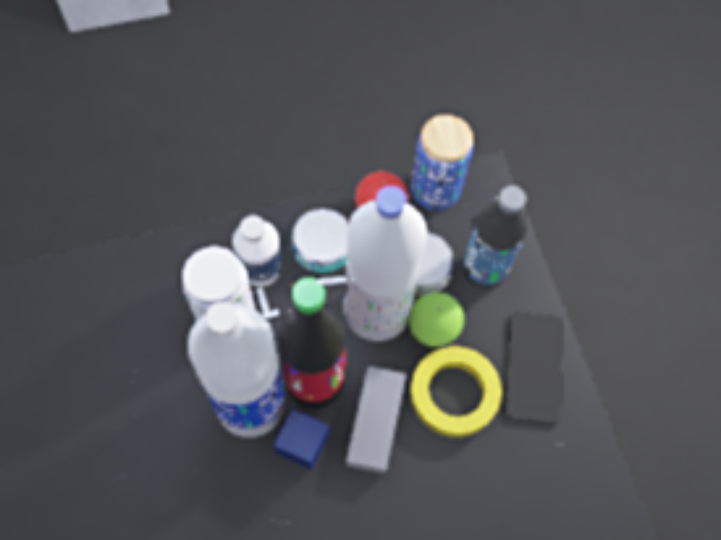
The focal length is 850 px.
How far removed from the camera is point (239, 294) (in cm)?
103.9

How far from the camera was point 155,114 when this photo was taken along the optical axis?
2.38 metres

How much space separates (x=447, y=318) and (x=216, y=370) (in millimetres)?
347

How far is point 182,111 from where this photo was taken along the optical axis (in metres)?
2.39

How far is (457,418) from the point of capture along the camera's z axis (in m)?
1.08

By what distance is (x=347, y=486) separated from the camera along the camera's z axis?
1069 millimetres

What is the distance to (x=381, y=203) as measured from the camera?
2.897ft

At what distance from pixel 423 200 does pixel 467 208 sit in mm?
70

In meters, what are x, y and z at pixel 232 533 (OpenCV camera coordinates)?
(-0.157, 0.322, 1.042)

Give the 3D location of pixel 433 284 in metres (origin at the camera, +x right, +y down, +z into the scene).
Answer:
(0.099, 0.020, 1.150)

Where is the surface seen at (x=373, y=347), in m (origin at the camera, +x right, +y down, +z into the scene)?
(0.018, 0.104, 1.146)

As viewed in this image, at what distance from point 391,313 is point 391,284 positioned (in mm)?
94

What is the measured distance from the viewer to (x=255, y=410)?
98.8 centimetres

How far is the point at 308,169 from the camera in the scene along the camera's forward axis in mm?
2325

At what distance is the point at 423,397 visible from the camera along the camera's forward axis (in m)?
1.09
